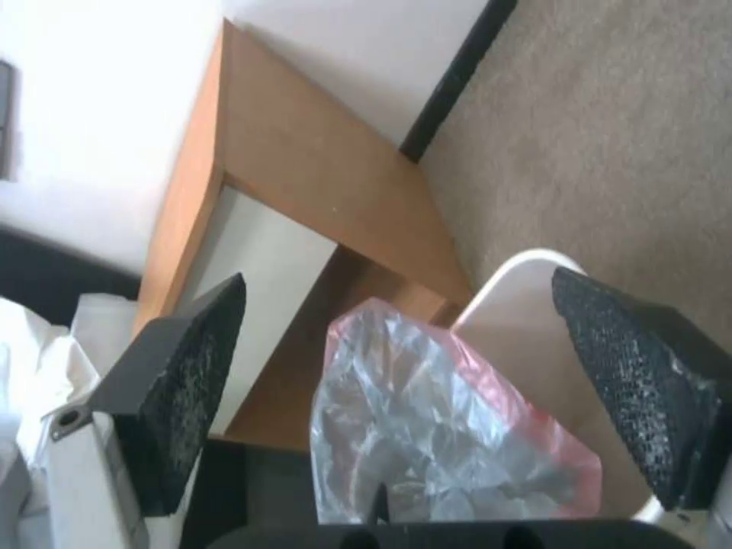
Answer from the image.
- measured depth of the point at x=52, y=37: 21.7 inches
- measured depth of the point at x=119, y=38: 22.4 inches
- measured depth of the point at x=437, y=211: 28.9 inches
- measured depth of the point at x=595, y=197: 19.8 inches
- measured depth of the point at x=244, y=224: 16.3 inches
- measured depth of the point at x=306, y=191: 17.9 inches
